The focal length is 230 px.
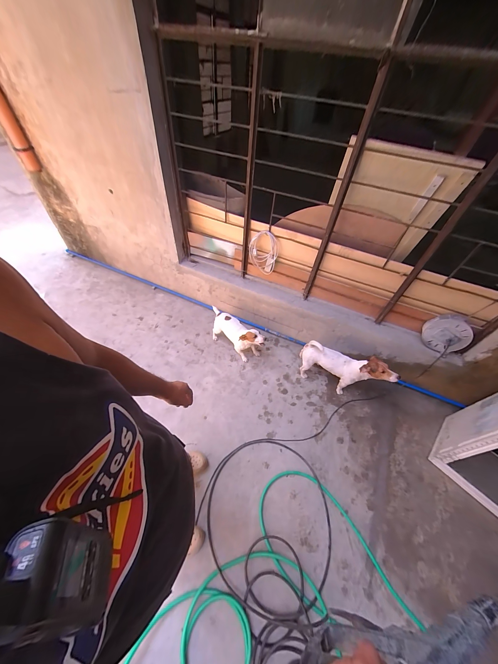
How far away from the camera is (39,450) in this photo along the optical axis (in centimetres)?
17.0

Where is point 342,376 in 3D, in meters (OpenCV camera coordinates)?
(0.621, 0.297, 1.529)

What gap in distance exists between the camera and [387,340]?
5.085 feet

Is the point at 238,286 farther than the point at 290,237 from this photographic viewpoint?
Yes

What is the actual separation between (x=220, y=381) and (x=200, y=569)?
3.124 ft

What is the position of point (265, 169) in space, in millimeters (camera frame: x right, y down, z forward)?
(89, -876, 1239)

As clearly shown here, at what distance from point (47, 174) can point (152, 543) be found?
242.6 cm

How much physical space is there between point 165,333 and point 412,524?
197.0 cm

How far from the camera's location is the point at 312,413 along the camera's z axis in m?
1.561

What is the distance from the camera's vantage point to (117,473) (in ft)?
0.822

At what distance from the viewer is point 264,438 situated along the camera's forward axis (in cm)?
142.8

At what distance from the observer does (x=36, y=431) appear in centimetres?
17.0

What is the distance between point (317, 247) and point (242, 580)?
67.88 inches

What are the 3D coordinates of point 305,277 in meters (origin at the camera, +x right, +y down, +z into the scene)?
(0.395, -0.386, 1.613)

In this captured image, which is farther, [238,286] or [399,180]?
[238,286]

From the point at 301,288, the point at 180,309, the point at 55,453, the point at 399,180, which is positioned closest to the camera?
the point at 55,453

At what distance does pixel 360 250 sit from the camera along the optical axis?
1.345m

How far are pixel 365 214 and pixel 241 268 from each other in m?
0.907

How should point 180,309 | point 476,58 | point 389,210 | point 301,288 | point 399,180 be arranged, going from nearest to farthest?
point 476,58
point 399,180
point 389,210
point 301,288
point 180,309

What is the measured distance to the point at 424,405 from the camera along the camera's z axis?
1.600m

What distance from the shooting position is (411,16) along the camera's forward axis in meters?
0.752

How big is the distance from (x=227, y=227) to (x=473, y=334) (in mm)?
1664

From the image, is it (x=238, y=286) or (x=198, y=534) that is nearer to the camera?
(x=198, y=534)
